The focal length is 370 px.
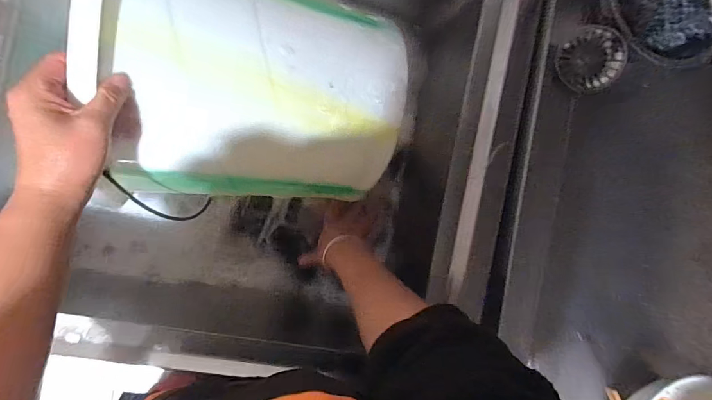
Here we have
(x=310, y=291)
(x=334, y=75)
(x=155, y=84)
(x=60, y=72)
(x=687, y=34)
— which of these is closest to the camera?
(x=60, y=72)

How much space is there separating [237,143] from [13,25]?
0.853ft

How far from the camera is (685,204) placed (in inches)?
27.00

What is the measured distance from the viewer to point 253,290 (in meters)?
0.64

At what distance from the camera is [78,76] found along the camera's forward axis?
296mm

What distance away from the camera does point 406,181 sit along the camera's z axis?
65.4cm

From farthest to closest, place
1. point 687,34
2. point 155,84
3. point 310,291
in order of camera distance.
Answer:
point 310,291 → point 687,34 → point 155,84

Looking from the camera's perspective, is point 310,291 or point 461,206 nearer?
point 461,206

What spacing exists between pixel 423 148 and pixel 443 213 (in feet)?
0.62

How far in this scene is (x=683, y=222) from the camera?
0.68 m

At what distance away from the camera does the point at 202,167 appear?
1.317ft

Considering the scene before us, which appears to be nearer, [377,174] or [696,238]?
[377,174]

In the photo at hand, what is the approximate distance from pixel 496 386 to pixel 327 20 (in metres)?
0.39

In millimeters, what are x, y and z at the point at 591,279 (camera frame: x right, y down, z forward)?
(317, 107, 503)

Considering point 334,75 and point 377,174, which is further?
point 377,174

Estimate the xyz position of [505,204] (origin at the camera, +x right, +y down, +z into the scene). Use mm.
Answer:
(192, 5, 476)

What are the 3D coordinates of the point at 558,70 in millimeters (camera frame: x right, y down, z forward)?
(256, -164, 464)

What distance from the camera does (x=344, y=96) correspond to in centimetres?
40.9

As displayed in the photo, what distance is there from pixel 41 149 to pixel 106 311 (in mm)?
368

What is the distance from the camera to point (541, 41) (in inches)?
18.45

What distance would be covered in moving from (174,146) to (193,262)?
28.2 cm

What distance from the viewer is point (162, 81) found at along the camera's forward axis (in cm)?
33.7

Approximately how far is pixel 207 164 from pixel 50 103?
145 millimetres
